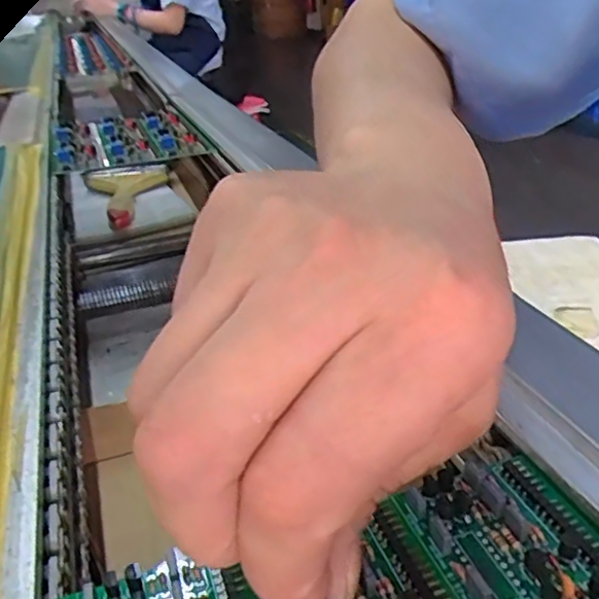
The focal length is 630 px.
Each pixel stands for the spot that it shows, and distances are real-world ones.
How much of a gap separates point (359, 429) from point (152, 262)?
0.499 meters

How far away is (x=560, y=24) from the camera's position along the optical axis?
0.760 feet

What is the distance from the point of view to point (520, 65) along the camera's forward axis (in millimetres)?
250

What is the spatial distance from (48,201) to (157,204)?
0.290 metres

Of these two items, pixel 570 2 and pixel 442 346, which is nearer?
pixel 442 346

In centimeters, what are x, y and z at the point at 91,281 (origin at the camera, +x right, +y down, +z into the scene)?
(-18.4, -1.6, 55.9)

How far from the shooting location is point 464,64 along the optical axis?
0.270 meters

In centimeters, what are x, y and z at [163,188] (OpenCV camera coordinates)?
(-16.3, -13.3, 75.7)

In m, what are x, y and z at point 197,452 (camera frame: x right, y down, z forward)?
(-0.017, 0.025, 0.104)

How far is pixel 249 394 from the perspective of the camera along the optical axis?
0.106 m

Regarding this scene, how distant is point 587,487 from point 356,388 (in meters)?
0.086

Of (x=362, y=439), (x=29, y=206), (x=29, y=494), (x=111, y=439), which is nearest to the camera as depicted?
(x=362, y=439)

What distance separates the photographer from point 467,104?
0.278 meters

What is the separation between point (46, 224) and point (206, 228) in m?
0.272

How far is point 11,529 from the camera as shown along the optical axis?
15.9cm

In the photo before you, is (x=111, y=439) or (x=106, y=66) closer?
(x=111, y=439)

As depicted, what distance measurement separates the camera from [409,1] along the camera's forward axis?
0.285 meters

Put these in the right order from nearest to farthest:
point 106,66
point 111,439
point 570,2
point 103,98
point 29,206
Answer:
point 570,2, point 111,439, point 29,206, point 106,66, point 103,98

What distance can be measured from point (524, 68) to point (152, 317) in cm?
33.0

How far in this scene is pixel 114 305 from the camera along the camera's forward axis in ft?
1.474

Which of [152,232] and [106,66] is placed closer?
[152,232]

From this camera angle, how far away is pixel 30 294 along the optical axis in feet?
0.912
